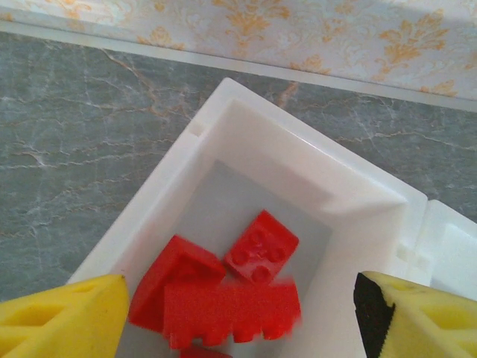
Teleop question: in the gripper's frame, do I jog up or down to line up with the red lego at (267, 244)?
Down.
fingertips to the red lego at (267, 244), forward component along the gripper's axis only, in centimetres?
7.8 cm.
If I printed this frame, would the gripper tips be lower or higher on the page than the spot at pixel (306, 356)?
Higher.
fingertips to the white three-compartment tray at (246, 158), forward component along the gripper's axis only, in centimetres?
10.3 cm.
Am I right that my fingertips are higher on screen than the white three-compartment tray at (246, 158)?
No.
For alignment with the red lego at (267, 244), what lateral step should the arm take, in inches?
0.7 in right.
